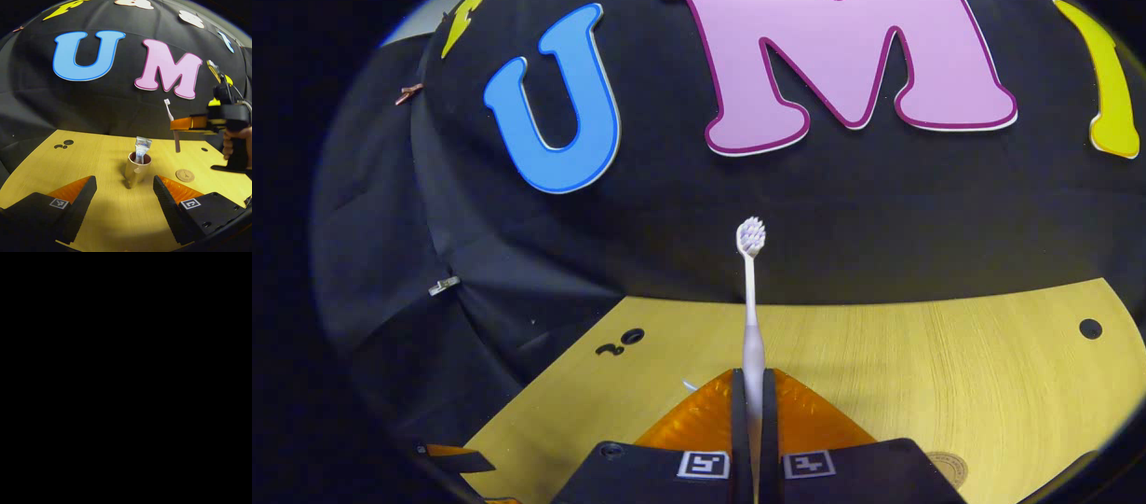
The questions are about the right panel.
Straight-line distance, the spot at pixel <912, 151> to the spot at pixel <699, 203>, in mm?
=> 279 mm or so.
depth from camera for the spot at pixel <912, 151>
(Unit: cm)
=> The camera is 24.8 cm from the spot at pixel <912, 151>.
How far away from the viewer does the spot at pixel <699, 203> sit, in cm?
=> Maybe 39.8 cm.
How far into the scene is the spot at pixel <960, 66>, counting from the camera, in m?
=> Close to 0.156 m.
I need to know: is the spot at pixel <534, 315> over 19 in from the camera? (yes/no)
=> Yes.
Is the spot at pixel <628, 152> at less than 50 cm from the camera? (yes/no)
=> Yes.
